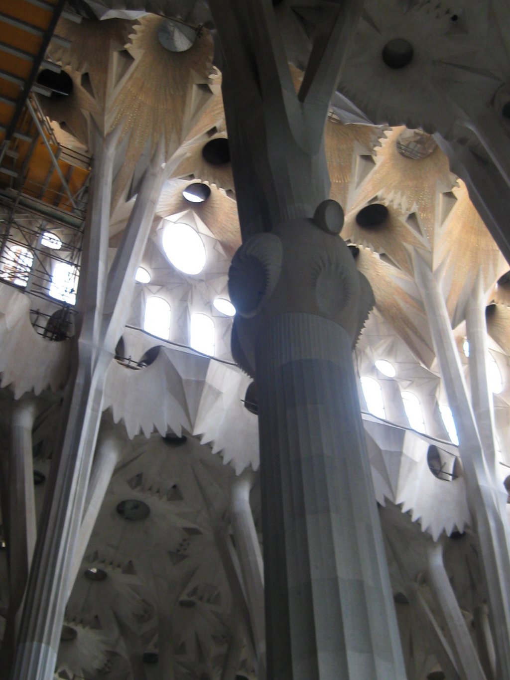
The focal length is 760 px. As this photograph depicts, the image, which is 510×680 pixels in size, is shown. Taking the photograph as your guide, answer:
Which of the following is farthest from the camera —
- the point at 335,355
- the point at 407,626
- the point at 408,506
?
the point at 407,626

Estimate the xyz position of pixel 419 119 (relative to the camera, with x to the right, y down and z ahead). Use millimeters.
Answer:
(1902, -2558, 8805)

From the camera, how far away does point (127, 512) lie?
14.1m

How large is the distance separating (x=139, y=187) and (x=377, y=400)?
7059 millimetres

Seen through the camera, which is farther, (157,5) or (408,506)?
(408,506)

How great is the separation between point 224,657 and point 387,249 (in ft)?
30.2

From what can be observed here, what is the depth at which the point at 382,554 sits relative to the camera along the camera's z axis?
424 cm

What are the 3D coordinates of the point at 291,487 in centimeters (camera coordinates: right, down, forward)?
(21, 85, 438)

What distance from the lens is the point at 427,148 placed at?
51.1 feet

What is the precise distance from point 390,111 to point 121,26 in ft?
23.4

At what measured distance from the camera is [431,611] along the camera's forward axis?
1561 cm

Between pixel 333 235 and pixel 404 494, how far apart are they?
28.2ft

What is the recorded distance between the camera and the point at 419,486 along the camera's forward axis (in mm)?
13523

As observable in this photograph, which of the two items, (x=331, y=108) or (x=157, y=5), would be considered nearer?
(x=157, y=5)

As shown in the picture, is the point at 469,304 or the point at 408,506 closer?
the point at 408,506

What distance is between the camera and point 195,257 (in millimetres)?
17250

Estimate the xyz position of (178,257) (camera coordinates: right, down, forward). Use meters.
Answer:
(-1.70, -1.84, 16.92)

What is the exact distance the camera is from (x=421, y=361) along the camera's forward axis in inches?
703

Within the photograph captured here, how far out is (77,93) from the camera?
14180 millimetres

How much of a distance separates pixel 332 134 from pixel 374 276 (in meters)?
3.77

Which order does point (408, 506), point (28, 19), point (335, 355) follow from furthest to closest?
1. point (408, 506)
2. point (28, 19)
3. point (335, 355)

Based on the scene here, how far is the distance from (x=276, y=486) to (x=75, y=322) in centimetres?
778

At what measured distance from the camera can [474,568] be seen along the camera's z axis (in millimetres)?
14805
